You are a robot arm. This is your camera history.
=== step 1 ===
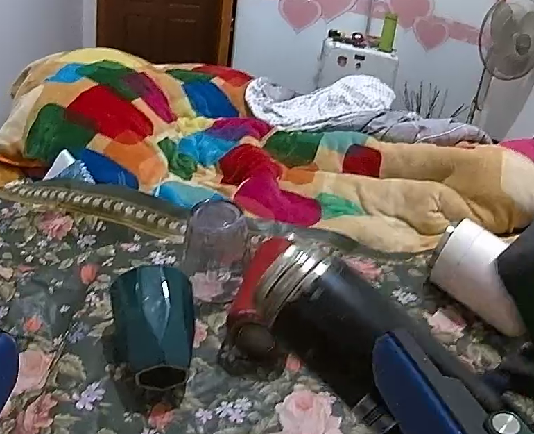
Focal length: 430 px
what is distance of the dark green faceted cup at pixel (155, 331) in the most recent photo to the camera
12.1 in

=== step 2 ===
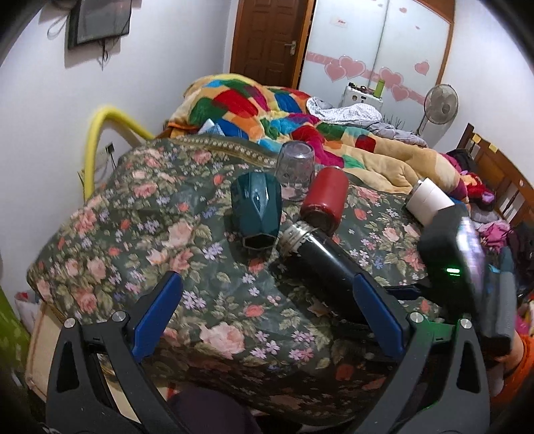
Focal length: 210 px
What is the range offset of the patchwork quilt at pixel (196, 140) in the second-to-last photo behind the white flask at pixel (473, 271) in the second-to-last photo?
20.4 in

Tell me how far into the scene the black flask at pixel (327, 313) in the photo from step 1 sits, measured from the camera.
8.3 in

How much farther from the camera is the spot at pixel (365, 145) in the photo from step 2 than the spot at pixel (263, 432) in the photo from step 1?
16.7 in

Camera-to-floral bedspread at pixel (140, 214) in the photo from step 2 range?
12.8 in

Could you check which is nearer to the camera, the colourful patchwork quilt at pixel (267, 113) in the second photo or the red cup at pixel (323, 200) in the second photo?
The red cup

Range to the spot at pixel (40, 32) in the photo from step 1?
77.0 in

